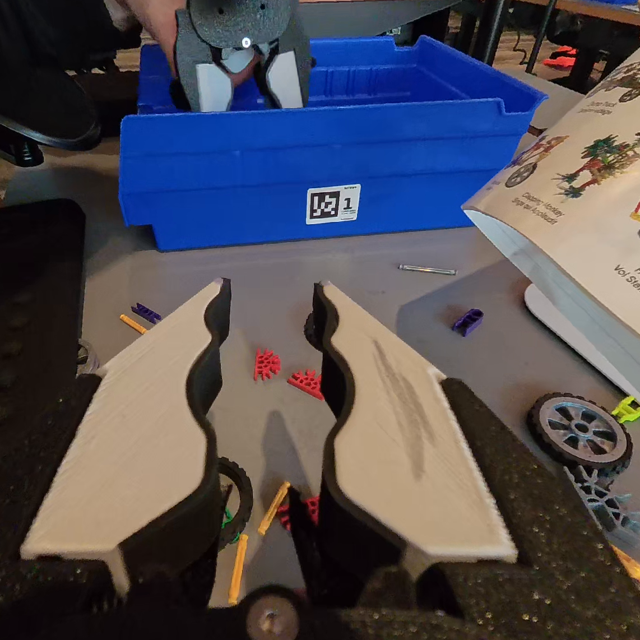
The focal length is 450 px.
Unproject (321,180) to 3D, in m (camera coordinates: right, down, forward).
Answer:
(-0.002, -0.099, 0.329)

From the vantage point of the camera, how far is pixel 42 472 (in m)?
0.068

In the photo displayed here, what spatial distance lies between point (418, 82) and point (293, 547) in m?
0.466

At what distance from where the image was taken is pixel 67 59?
351mm

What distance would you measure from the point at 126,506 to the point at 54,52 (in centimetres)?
40.9

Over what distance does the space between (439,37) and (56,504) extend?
1046 mm

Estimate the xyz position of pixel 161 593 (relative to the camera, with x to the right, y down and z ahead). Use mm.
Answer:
(-20, 35, 54)

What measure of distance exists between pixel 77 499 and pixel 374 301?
0.860 ft

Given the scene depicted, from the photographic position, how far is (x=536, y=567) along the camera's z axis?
0.063 meters

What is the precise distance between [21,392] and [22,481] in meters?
0.169

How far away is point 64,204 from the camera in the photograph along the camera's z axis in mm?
344

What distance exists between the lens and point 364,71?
476mm

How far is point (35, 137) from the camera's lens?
0.971ft

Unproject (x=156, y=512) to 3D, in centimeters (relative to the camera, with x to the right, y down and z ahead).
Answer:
(-2.5, 2.9, 6.4)

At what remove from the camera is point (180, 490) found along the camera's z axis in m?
0.068

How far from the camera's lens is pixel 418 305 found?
0.314 meters

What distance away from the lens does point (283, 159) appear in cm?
30.8
